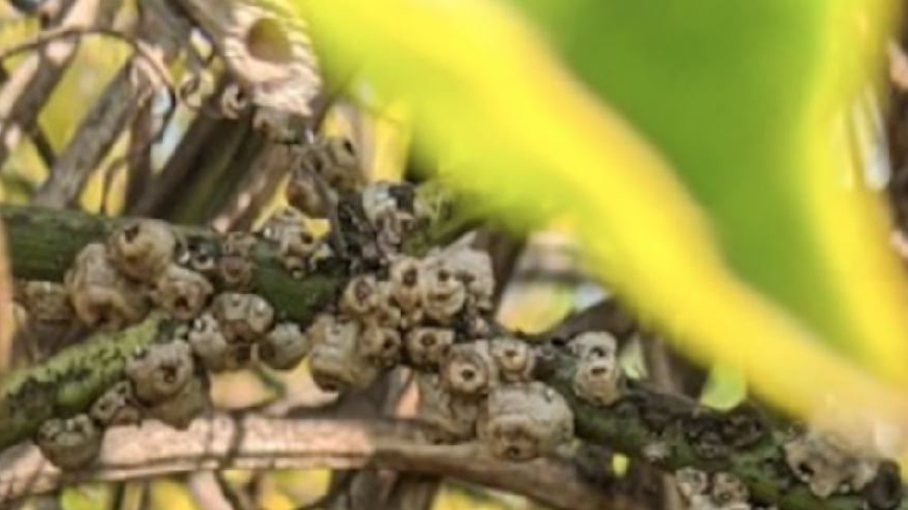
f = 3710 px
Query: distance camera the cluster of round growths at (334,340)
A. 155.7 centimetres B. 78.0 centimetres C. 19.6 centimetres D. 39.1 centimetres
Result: C
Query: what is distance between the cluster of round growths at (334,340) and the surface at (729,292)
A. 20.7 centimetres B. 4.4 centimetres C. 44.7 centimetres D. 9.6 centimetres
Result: D
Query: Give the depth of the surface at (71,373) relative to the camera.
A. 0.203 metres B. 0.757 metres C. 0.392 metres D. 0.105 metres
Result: A
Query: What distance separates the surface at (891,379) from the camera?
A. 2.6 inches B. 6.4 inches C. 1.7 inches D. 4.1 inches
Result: D
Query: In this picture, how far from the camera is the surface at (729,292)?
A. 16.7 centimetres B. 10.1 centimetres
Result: B
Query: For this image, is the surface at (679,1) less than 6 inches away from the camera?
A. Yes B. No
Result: A
